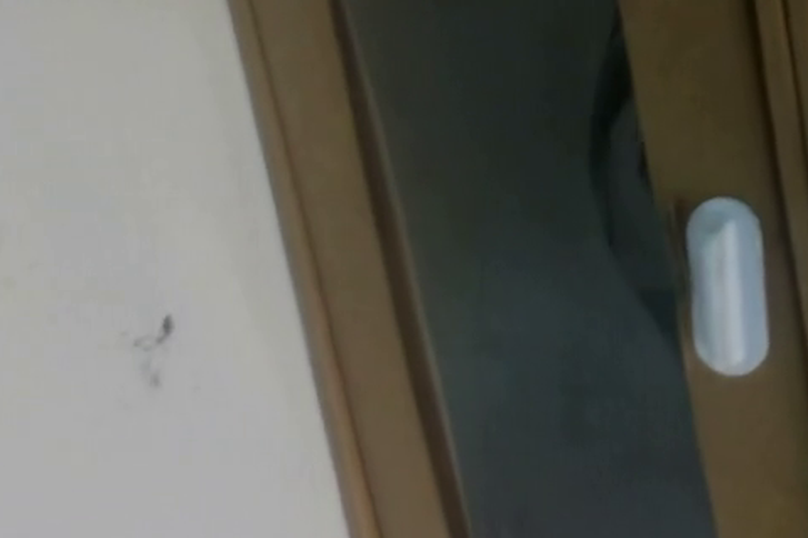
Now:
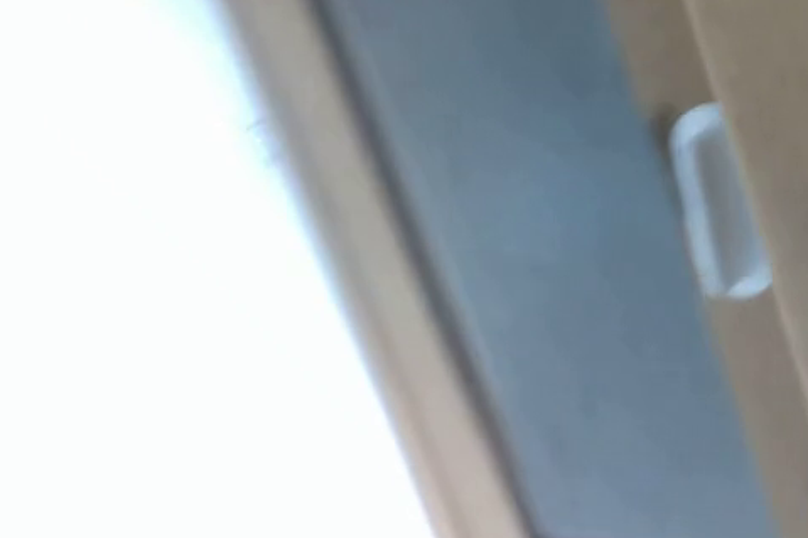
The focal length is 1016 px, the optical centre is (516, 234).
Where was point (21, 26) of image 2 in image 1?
out of view
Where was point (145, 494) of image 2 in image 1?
out of view
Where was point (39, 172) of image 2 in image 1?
out of view
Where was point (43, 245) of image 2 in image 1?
out of view
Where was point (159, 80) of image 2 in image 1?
[38, 309]
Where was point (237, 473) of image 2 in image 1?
out of view
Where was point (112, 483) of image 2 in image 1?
out of view
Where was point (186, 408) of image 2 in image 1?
out of view
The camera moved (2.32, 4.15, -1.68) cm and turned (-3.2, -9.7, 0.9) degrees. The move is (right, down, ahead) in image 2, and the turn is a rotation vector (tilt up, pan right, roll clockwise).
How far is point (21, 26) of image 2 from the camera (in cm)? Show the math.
Same point in image 1: out of view, so can't triangulate
Estimated depth ≈ 22.0 cm
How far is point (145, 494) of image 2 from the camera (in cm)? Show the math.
Same point in image 1: out of view, so can't triangulate
Estimated depth ≈ 22.9 cm
